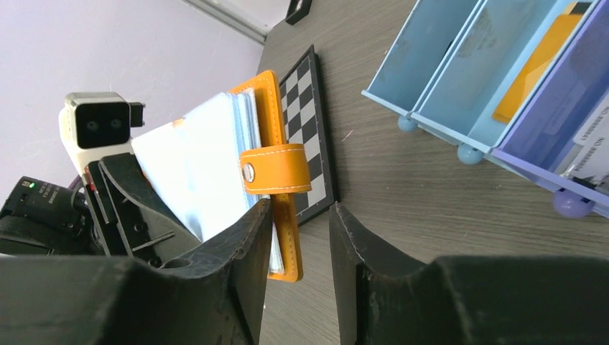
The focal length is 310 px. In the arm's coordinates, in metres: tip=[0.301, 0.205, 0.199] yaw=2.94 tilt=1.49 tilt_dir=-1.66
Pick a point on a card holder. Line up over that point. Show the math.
Card holder: pixel (276, 176)
Going straight down, the gripper lands at: (299, 208)
Gap right in the image ≈ 0.009 m, after correcting for the viewing angle (in raw pixels, the point is left of the landing spot)
Gap up in the image ≈ 0.007 m
Image right, in the arm's axes = (cos(yaw), sin(yaw)) = (cos(2.94), sin(2.94)) = (-0.980, 0.200)
Image up, in the arm's axes = (-sin(yaw), cos(yaw)) = (-0.200, -0.980)
Move = gap right × image right + gap up × image up = 0.009 × (-0.980, 0.200) + 0.007 × (-0.200, -0.980) = (-0.010, -0.005) m
New position = tip + move = (0.301, 0.205) + (-0.010, -0.005) = (0.291, 0.200) m
Distance to move = √((-0.010)² + (-0.005)²) = 0.011 m
Lined up to begin with (within 0.02 m)? 0.011 < 0.02, so yes
